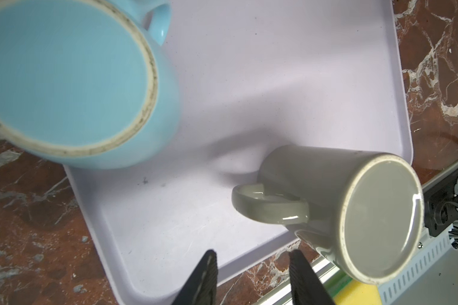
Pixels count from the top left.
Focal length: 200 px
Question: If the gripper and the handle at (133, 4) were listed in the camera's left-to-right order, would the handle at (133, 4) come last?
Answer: No.

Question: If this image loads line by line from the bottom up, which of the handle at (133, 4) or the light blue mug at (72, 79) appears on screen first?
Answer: The light blue mug.

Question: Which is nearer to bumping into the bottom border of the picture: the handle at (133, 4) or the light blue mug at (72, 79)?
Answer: The light blue mug.

